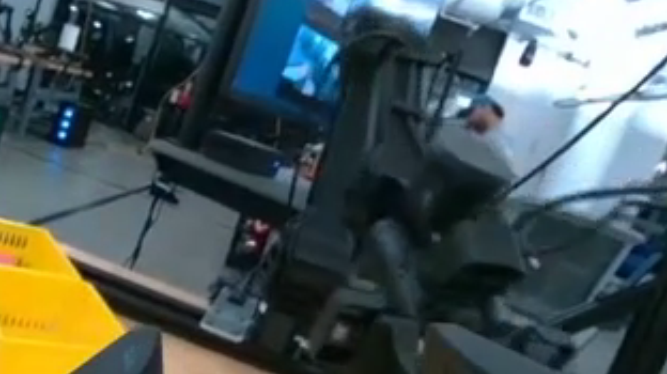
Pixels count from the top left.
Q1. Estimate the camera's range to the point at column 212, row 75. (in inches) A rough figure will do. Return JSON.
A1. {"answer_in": 46}

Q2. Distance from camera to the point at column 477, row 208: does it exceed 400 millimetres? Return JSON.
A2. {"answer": true}

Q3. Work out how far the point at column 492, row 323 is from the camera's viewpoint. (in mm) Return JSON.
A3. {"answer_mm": 487}

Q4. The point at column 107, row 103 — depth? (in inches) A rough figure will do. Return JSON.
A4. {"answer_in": 215}

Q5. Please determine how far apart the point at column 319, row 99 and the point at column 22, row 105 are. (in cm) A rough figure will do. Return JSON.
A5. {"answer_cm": 458}

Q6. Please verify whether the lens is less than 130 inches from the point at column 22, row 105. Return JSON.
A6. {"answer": false}

